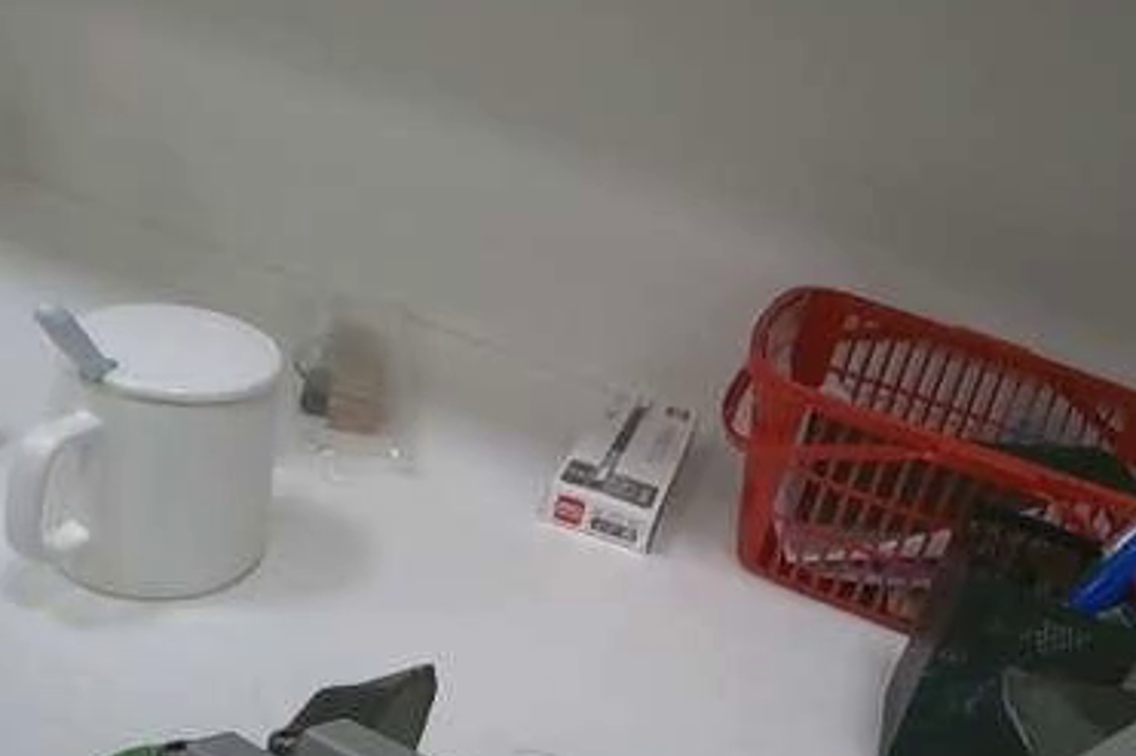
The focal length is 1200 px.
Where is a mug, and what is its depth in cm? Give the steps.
Position in the image: (166, 451)
Opposite edges: (124, 598), (169, 304)
Size in the image = √((169 − 124)² + (598 − 304)²) = 297 px
Actual size ≈ 12.3 cm
Distance from the camera = focal length × actual size / size in the image = 1200 × 12.3 / 297 = 49.7 cm
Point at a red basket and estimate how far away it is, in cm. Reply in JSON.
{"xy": [984, 479], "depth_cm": 55.1}
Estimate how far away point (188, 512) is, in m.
0.48
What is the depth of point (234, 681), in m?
0.46
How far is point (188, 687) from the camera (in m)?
0.45
